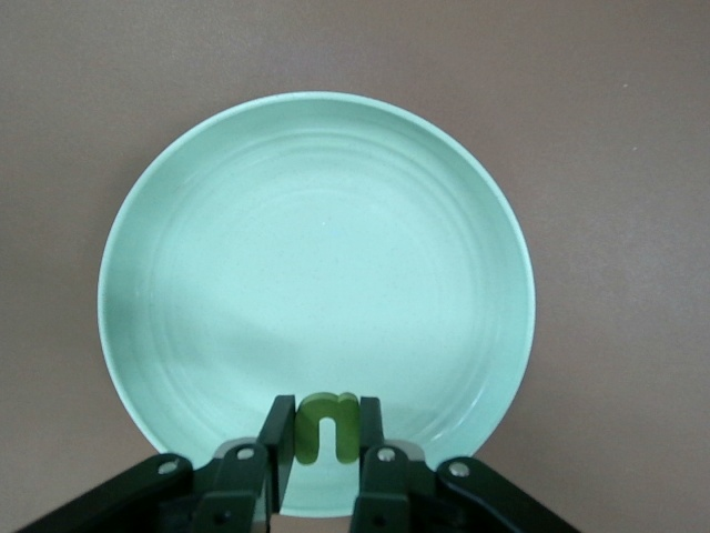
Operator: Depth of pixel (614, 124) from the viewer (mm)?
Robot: 211 mm
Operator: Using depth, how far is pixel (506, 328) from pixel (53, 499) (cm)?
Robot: 25.7 cm
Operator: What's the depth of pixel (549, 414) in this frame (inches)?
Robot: 9.1 in
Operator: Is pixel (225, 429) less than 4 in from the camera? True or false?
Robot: false
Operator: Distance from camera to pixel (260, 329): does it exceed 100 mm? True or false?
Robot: true
